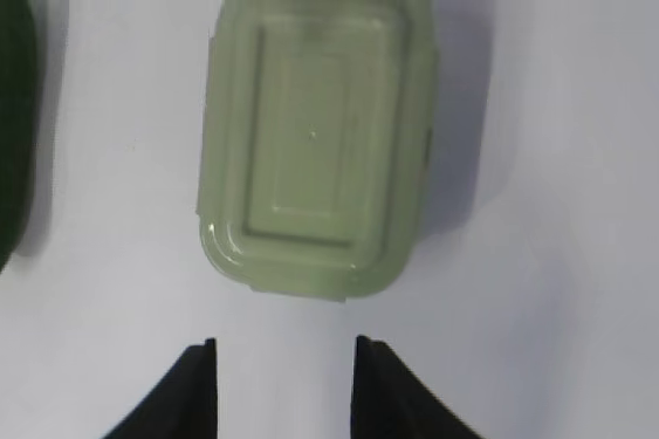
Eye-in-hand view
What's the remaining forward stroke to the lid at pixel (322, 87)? 16.2 cm.
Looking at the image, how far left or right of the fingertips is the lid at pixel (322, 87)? Right: 2.1 cm.
